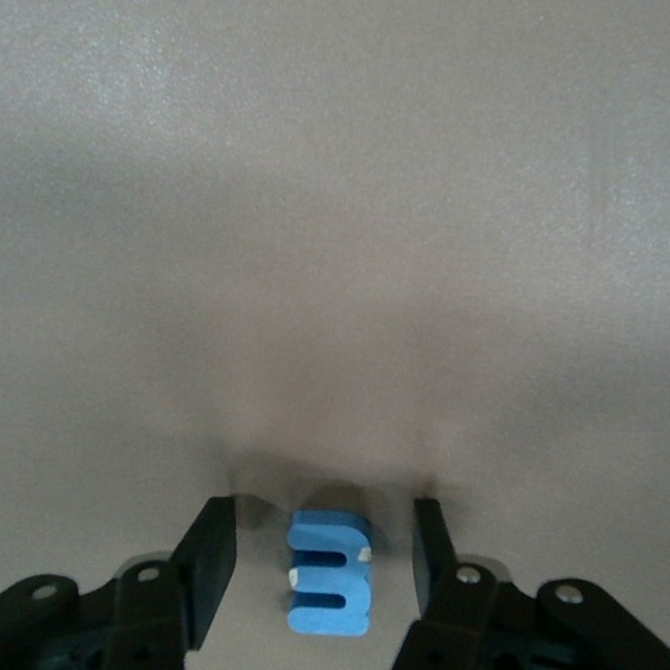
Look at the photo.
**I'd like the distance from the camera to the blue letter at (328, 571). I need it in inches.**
6.0 inches.

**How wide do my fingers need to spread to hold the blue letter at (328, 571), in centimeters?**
2.3 centimeters.

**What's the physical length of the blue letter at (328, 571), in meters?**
0.038 meters.

